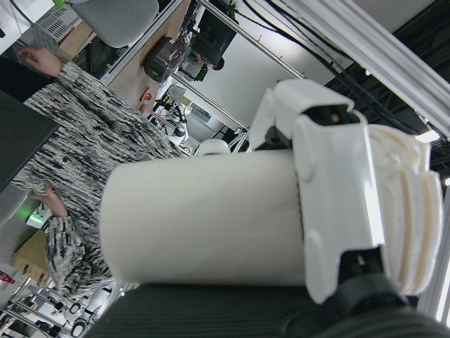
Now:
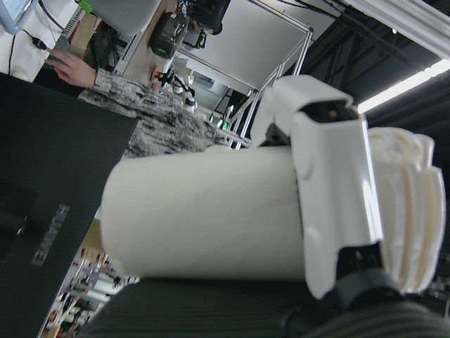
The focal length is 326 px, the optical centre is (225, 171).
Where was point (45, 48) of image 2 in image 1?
[3, 35]
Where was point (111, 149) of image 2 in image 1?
[17, 150]
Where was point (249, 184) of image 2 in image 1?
moved
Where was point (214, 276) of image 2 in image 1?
moved
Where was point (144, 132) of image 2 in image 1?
[100, 146]
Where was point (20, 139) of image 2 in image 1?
out of view
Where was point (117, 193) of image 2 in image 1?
moved
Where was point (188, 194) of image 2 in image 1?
moved
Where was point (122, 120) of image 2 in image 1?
[42, 118]
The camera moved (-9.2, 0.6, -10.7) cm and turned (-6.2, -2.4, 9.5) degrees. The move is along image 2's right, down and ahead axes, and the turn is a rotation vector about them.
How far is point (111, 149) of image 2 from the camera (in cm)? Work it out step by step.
Match in image 1: (17, 150)
Lens distortion: small
Without the rotation = (17, 150) rotated by (6.2, 2.4, -9.5) degrees = (31, 148)
Shift in x = 31 - 111 = -80 px
Pixels from centre = 31 - 225 = -194 px
Depth = (focal length · move right - pixels from centre · move ahead) / shift = (326 · (-9.2) - (-194) · (-10.7)) / (-80) = (-2999.2 - 2075.8) / (-80) = -5075 / (-80) = 63.4 cm
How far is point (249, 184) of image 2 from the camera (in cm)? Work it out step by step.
Match in image 1: it moved, so can't triangulate
Depth ≈ 11.4 cm
